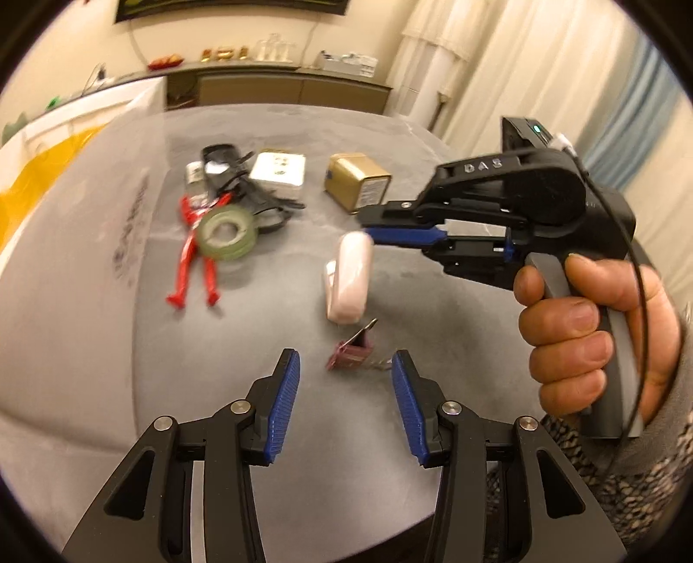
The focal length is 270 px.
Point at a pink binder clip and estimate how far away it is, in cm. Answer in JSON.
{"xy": [351, 352], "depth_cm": 15.0}
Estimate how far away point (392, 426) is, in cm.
15.4
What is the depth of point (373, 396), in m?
0.165
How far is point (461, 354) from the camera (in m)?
0.201
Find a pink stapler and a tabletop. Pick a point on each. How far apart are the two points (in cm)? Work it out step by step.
Pink stapler: pixel (349, 276), depth ≈ 15.6 cm
Tabletop: pixel (433, 329), depth ≈ 21.0 cm
Gap in the image plane ≈ 8.2 cm
Depth gap = 21.0 - 15.6 = 5.4 cm
Total distance = √(gap in the image plane² + depth gap²) = √(8.2² + 5.4²) = 9.8 cm
